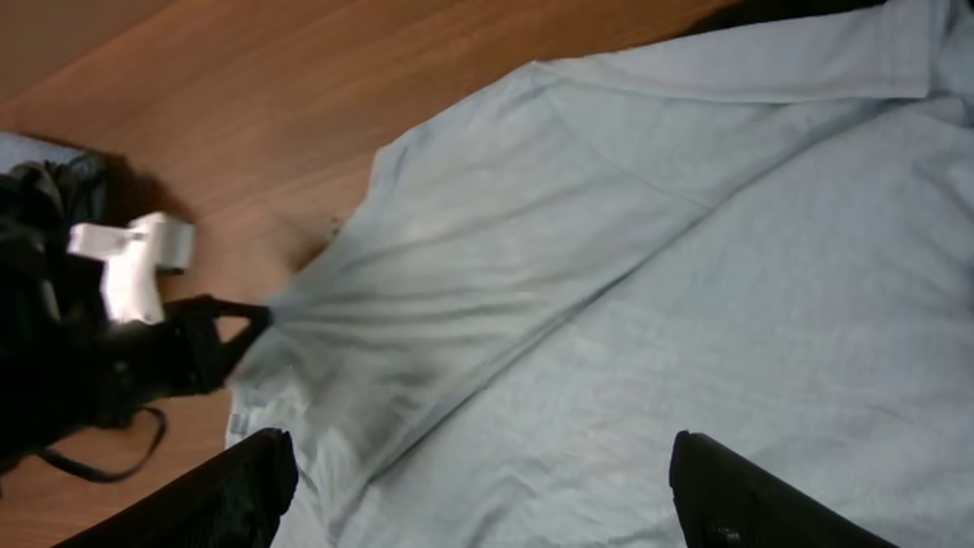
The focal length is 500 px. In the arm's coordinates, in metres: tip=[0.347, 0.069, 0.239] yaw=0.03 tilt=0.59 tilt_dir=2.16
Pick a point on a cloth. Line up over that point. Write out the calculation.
Cloth: at (611, 305)
Going straight down, the gripper lands at: (611, 348)
Error right in the image ≈ 0.000 m
Error up in the image ≈ 0.029 m
Image right, in the arm's axes = (cos(yaw), sin(yaw)) = (cos(0.03), sin(0.03)) = (1.000, 0.030)
Image up, in the arm's axes = (-sin(yaw), cos(yaw)) = (-0.030, 1.000)
Move = error right × image right + error up × image up = 0.000 × (1.000, 0.030) + 0.029 × (-0.030, 1.000) = (-0.001, 0.029) m
Target = tip + move = (0.347, 0.069) + (-0.001, 0.029) = (0.346, 0.098) m
Distance to move = √((-0.001)² + 0.029²) = 0.029 m
Lined up before moving (within 0.02 m)? 0.029 ≥ 0.02, so no
